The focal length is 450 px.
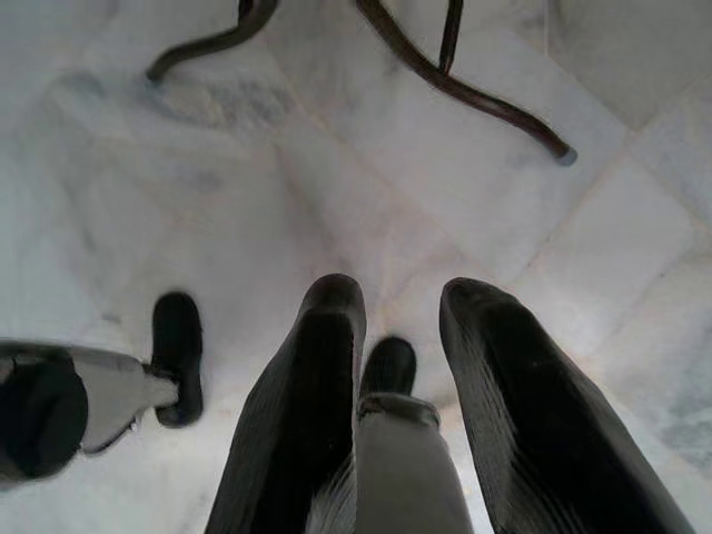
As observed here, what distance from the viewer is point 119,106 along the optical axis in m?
0.715

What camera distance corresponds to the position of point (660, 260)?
63.4cm

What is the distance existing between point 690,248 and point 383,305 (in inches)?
17.33

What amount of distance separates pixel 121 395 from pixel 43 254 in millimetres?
396

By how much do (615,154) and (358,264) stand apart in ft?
1.327

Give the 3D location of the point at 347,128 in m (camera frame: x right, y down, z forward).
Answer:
(-0.013, -0.201, 0.680)

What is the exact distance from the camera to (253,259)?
0.677 meters

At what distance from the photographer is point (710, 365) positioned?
2.032 feet

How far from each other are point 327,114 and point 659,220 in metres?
0.505

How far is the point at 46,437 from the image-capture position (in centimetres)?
32.8

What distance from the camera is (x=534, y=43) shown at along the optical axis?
667 millimetres

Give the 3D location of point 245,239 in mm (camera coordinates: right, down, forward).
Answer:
(-168, -33, 680)

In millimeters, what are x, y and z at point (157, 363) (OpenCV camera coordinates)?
(-287, 147, 647)

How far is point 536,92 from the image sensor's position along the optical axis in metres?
0.661

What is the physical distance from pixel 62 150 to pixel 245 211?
1.052ft

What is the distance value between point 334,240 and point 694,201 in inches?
20.35

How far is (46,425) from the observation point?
32.8cm

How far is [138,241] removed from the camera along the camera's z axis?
69.3cm
